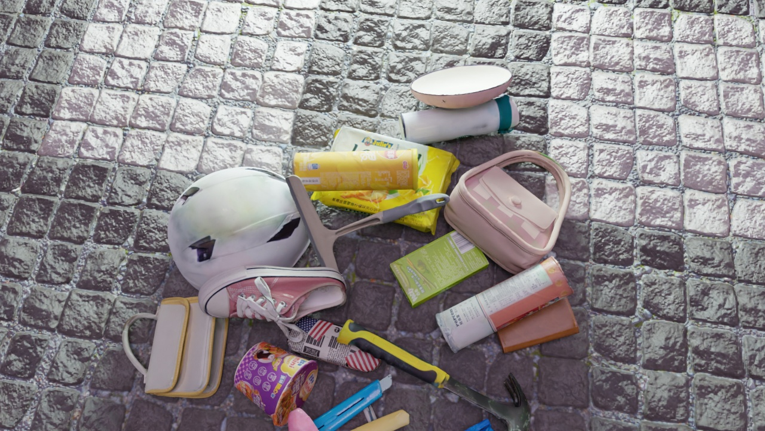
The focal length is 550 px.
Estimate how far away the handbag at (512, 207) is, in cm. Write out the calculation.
Edges: (461, 175), (551, 250)
Actual size parallel to the image plane: about 20.9 cm
Size in pixels = sqrt((551 - 461)^2 + (250 - 175)^2) = 117 px
Distance = focal length * actual size / size in pixels = 550 * 20.9 / 117 = 98.2 cm
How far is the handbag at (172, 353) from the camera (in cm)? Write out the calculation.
Edges: (122, 345), (226, 345)
Actual size parallel to the image plane: about 17.5 cm
Size in pixels = 226 - 122 = 104 px
Distance = focal length * actual size / size in pixels = 550 * 17.5 / 104 = 92.5 cm
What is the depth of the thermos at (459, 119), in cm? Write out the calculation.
Edges: (400, 132), (518, 111)
Actual size parallel to the image plane: about 22.9 cm
Size in pixels = sqrt((518 - 400)^2 + (132 - 111)^2) = 120 px
Distance = focal length * actual size / size in pixels = 550 * 22.9 / 120 = 105.0 cm
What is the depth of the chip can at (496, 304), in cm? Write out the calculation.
Edges: (441, 334), (563, 273)
Actual size parallel to the image plane: about 22.2 cm
Size in pixels = sqrt((563 - 441)^2 + (334 - 273)^2) = 136 px
Distance = focal length * actual size / size in pixels = 550 * 22.2 / 136 = 89.8 cm
